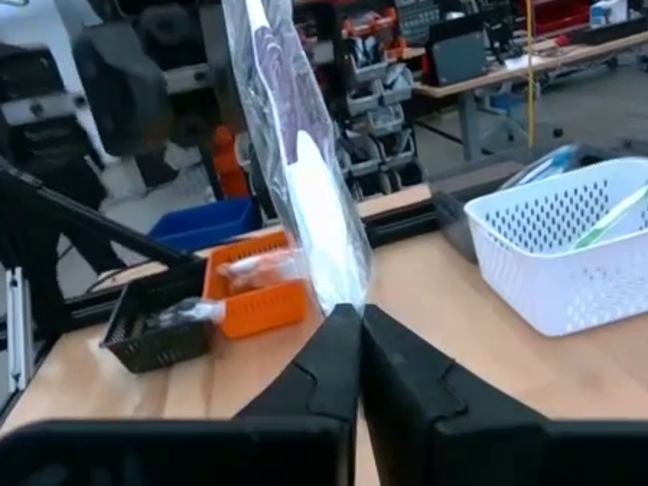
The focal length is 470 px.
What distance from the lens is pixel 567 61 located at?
2045 mm

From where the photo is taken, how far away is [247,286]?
1.781 feet

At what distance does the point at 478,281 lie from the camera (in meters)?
0.51

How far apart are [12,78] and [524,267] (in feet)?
1.22

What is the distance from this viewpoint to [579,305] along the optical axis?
0.38 m

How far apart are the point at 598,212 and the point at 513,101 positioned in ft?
11.26

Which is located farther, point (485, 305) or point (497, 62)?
point (497, 62)

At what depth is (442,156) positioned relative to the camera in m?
3.31

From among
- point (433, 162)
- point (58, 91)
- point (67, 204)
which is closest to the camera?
point (58, 91)

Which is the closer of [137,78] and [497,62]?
[137,78]

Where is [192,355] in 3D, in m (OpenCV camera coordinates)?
(-0.141, 0.121, 0.494)

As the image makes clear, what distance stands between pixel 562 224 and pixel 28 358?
632 mm

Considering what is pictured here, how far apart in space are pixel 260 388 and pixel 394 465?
37.5 centimetres

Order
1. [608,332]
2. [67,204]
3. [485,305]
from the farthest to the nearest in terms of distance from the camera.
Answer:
[67,204] > [485,305] > [608,332]

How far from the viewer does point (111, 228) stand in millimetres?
581

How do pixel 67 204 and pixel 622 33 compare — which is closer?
pixel 67 204

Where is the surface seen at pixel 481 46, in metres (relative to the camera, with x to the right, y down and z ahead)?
(0.688, -0.861, 2.055)

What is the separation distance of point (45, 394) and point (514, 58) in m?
2.30

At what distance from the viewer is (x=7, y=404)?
1.631 ft

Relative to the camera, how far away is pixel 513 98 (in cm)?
357.1

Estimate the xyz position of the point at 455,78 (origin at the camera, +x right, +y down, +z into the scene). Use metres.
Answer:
(0.578, -0.727, 2.070)

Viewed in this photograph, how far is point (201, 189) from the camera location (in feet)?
9.09

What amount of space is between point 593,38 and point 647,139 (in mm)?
1010
